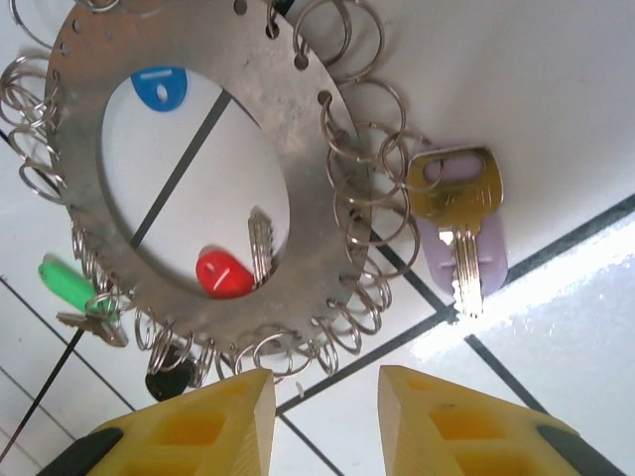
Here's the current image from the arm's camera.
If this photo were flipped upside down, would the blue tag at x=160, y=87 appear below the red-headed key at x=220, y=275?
yes
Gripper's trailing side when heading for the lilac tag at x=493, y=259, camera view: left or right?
left
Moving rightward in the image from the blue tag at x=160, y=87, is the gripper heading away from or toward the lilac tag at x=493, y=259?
toward
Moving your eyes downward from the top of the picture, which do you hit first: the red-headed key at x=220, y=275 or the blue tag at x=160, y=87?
the blue tag
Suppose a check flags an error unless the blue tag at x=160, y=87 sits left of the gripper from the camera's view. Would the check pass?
yes
